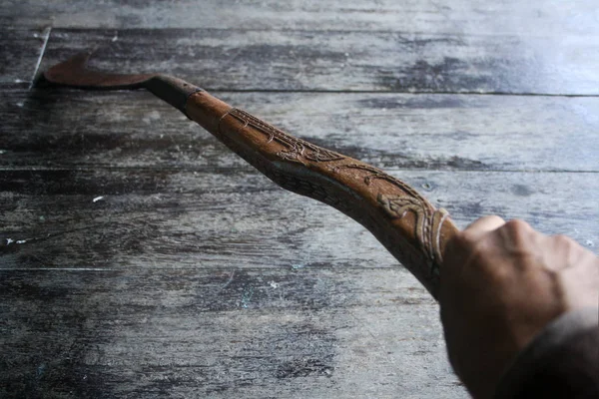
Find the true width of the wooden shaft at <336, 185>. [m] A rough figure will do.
0.04 metres
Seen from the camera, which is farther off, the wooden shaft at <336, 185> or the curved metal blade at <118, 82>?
the curved metal blade
